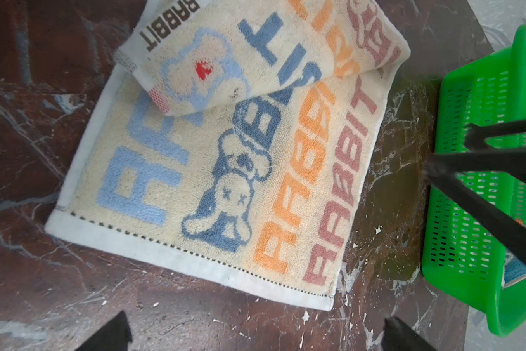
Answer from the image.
[INFO] forward gripper travel left to the cream terry towel at (x=218, y=192): 11.0 centimetres.
[INFO] Camera frame vertical offset sign from the gripper axis for the green slotted plastic basket at (x=502, y=88): Up.
[INFO] the green slotted plastic basket at (x=502, y=88) left-right relation to gripper: Right.
[INFO] L/R of the cream terry towel at (x=218, y=192) w.r.t. gripper: Left.
[INFO] fingertips to the green slotted plastic basket at (x=502, y=88) along approach axis: 27.5 centimetres.
